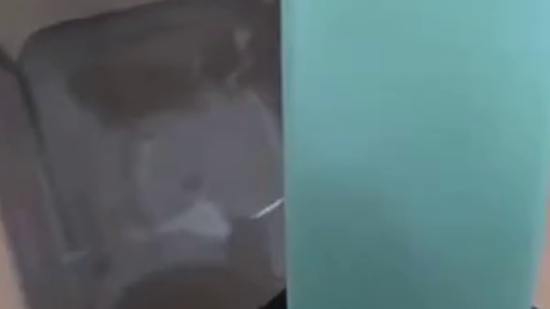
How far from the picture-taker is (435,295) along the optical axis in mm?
65

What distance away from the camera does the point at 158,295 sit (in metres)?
0.265

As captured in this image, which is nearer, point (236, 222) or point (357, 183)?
point (357, 183)

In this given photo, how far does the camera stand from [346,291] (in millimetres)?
66

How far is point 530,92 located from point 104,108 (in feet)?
0.794

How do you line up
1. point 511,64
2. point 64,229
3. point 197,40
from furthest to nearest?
point 197,40, point 64,229, point 511,64

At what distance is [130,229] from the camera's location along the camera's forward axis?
26.9cm

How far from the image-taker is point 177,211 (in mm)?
273

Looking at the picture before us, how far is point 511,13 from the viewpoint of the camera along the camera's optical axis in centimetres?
5.7

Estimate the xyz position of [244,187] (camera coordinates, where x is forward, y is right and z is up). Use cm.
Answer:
(27.8, -1.3, -1.5)

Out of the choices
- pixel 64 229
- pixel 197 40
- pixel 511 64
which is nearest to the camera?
pixel 511 64

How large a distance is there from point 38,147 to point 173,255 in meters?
0.075

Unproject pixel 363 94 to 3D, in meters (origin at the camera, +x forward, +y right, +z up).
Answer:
(0.060, 0.009, 0.006)

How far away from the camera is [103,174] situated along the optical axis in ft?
0.893

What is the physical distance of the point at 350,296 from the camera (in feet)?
0.216

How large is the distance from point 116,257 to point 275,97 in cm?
10.3

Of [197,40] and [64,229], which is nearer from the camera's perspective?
[64,229]

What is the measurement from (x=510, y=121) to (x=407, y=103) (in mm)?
11

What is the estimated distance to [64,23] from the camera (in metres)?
0.284

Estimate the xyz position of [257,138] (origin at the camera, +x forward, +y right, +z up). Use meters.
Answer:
(0.284, -0.008, 0.007)

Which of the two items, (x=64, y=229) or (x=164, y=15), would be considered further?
(x=164, y=15)
